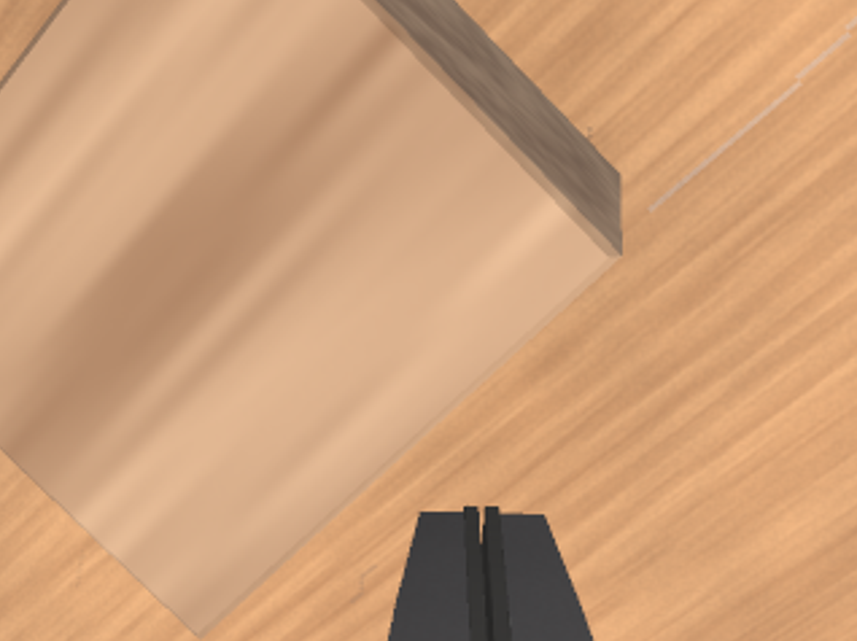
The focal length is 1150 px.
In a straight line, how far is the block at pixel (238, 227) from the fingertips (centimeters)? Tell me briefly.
Roughly 6.6 cm.
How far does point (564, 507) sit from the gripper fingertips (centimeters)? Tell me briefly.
About 2.4 cm straight-line.
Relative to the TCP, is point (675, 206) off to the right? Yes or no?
yes
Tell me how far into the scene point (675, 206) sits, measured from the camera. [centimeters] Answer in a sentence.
The camera is 15.4 cm from point (675, 206).
